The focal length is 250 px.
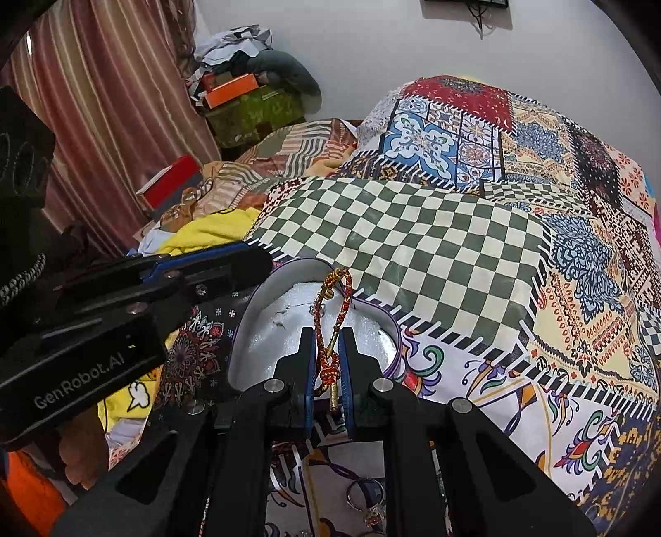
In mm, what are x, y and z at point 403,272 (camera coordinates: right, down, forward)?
(56, -1, 170)

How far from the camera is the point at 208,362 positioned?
0.177m

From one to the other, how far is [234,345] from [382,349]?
85mm

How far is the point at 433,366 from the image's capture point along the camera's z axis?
5.36 inches

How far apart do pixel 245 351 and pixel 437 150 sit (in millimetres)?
397

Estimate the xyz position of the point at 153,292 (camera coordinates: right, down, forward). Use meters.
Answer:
(-0.053, 0.006, 0.067)

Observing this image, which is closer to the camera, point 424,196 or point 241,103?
point 424,196

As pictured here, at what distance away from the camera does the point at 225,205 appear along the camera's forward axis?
627 mm

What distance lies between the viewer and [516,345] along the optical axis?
0.109 metres

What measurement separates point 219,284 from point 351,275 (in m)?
0.115

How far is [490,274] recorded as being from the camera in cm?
13.5

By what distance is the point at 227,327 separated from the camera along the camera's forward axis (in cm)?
19.4

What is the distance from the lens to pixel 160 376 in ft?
0.596

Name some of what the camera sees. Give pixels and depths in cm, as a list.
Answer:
- jewelry box (247,330): 15.2 cm

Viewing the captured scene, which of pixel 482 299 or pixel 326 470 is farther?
pixel 482 299

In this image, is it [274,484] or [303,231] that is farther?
[303,231]

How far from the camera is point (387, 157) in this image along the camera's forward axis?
343 mm

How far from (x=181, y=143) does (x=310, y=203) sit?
1.557m
